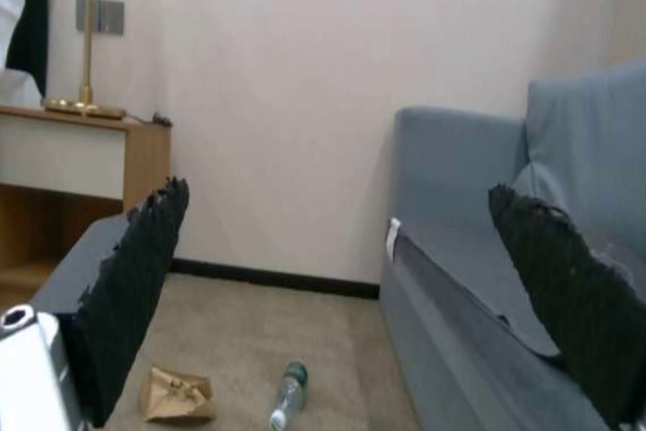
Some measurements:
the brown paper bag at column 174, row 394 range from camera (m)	0.756
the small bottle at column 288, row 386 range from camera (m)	0.830
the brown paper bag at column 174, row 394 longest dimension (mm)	156
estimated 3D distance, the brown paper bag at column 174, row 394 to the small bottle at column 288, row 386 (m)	0.243
